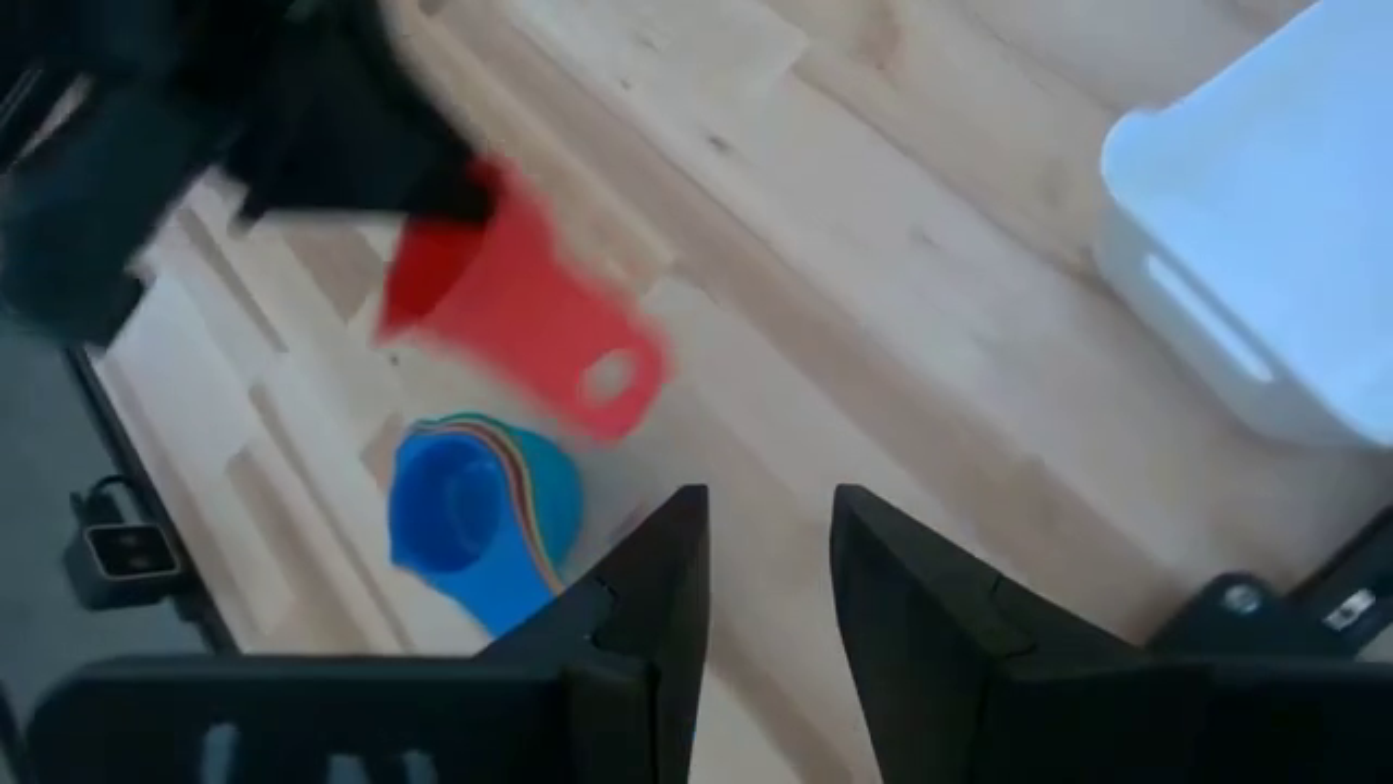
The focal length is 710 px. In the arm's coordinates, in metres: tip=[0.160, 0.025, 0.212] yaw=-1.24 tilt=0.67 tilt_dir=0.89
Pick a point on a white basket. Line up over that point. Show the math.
White basket: pixel (1302, 275)
Spot straight below the gripper: (925, 529)
Gap right in the picture ≈ 0.151 m
Gap up in the picture ≈ 0.098 m
Picture right, in the arm's axes = (cos(yaw), sin(yaw)) = (cos(-1.24), sin(-1.24)) = (0.325, -0.946)
Picture up, in the arm's axes = (-sin(yaw), cos(yaw)) = (0.946, 0.325)
Move = gap right × picture right + gap up × picture up = 0.151 × (0.325, -0.946) + 0.098 × (0.946, 0.325) = (0.142, -0.111) m
Goal = tip + move = (0.160, 0.025) + (0.142, -0.111) = (0.302, -0.086) m
Length of the move = √(0.142² + (-0.111)²) = 0.180 m
Already lined up (within 0.02 m)? 0.180 ≥ 0.02, so no
